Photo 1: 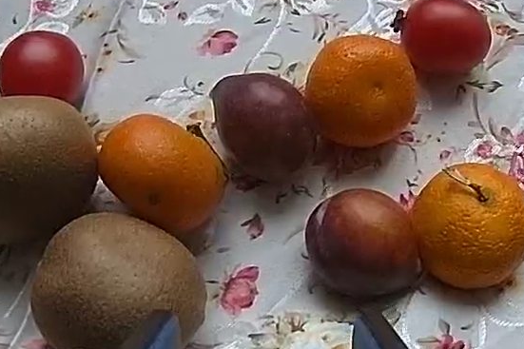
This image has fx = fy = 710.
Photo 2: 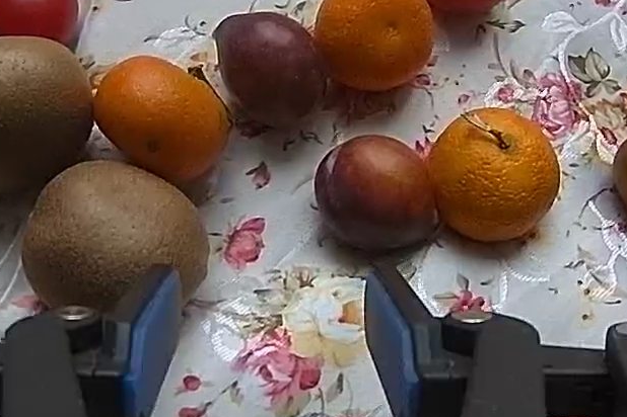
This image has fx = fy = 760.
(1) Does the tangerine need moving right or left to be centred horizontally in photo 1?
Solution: right
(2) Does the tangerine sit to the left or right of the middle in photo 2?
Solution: left
